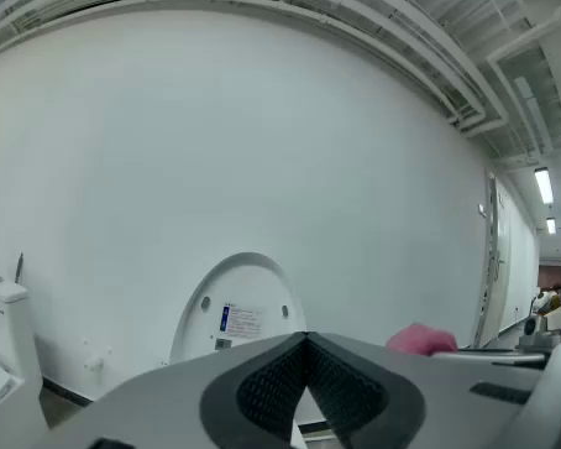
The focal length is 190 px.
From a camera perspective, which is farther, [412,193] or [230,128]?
[412,193]

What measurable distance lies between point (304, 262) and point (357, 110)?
0.92 meters

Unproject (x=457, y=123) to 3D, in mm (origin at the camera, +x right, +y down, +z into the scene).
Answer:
(1591, -1007, 1187)

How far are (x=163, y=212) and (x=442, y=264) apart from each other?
162.3cm

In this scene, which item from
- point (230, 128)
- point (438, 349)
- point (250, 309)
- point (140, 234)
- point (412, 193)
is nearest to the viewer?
point (438, 349)

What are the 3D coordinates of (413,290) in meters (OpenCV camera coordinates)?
(0.781, 0.377, 0.890)

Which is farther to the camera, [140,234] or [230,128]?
[230,128]

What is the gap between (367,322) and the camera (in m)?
0.80

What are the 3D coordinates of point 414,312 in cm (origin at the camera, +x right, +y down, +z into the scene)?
(80.7, 52.3, 87.7)

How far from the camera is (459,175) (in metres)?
1.14

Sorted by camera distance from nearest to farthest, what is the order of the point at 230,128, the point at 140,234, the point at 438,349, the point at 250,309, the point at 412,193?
the point at 438,349 → the point at 250,309 → the point at 140,234 → the point at 230,128 → the point at 412,193

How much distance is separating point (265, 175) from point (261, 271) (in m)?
0.41

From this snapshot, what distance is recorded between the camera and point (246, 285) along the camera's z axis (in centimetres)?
57.0

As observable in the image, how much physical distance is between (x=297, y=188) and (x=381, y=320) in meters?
0.81

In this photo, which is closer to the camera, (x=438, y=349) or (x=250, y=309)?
(x=438, y=349)

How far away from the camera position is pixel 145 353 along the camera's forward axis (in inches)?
23.16

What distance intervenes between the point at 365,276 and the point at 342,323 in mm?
256

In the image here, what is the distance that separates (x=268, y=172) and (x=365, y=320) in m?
0.85

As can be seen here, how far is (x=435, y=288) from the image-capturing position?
0.94 m

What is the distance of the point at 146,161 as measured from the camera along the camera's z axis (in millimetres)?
692

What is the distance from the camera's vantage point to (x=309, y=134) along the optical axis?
862 mm

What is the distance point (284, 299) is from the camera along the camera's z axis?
0.59 meters

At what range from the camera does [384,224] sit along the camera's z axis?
895 mm
